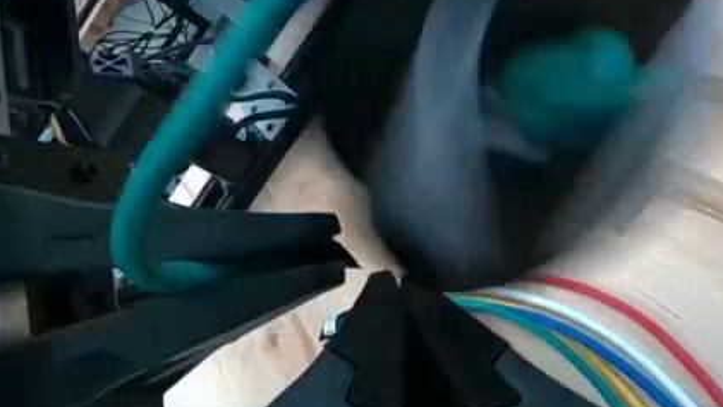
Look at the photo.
[request] From the camera's viewpoint, is point <457, 346> closer in than point <699, 395>?
[reply] yep
[request] From the camera's viewpoint, is point <497, 320> closer in than point <172, 395>?
[reply] yep
[request] From the camera's viewpoint, is point <260, 371> closer in than point <136, 249>?
[reply] nope
[request] How far does the camera sit from point <289, 337>? Tell me briefly.
[reply] Its depth is about 0.416 meters.
[request] Work out how far point <260, 371> is from point <497, 320>. Tell me briefly.
[reply] The distance is about 0.210 meters.
[request] How far off is point <172, 395> from point <699, 395>? Tell me briefly.
[reply] Around 0.428 meters, point to point.
